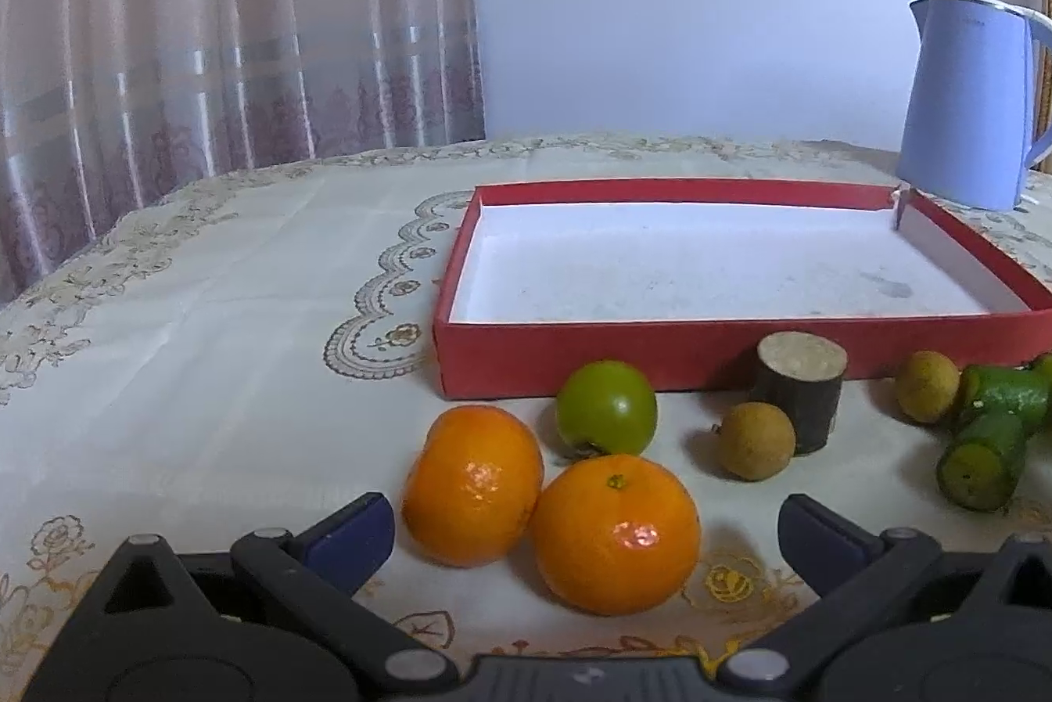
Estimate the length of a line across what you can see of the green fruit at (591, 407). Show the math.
True size ≈ 3.3 cm
Opposite edges: (556, 407), (656, 407)
Size in pixels = 656 - 556 = 100 px
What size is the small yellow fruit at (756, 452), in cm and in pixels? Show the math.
True size ≈ 2.6 cm
Opposite edges: (756, 401), (756, 480)
Size in pixels = 480 - 401 = 79 px
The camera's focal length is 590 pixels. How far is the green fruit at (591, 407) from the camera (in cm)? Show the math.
Distance = focal length · true size / size in pixels = 590 · 3.3 / 100 = 19.5 cm
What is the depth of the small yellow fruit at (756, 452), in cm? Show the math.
Distance = focal length · true size / size in pixels = 590 · 2.6 / 79 = 19.4 cm
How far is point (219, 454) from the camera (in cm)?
19.4
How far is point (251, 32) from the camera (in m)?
0.748
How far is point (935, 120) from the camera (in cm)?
49.7
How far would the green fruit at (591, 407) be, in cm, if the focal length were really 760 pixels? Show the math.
Distance = focal length · true size / size in pixels = 760 · 3.3 / 100 = 25.1 cm
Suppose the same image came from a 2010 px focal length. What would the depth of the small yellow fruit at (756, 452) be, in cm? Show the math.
Distance = focal length · true size / size in pixels = 2010 · 2.6 / 79 = 66.2 cm
